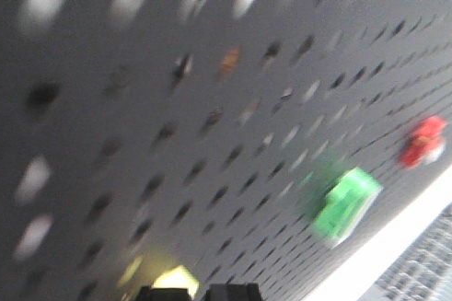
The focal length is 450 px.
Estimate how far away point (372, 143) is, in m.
0.254
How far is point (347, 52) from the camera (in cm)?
16.8
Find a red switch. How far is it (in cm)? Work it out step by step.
Position in the image: (426, 143)
Endpoints: (416, 166), (438, 118)
Span in pixels = sqrt((438 - 416)^2 + (166 - 118)^2) = 53 px
Physical span ≈ 3.7 cm
Depth = focal length * physical span / span in pixels = 450 * 3.7 / 53 = 31.4 cm
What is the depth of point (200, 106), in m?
0.123
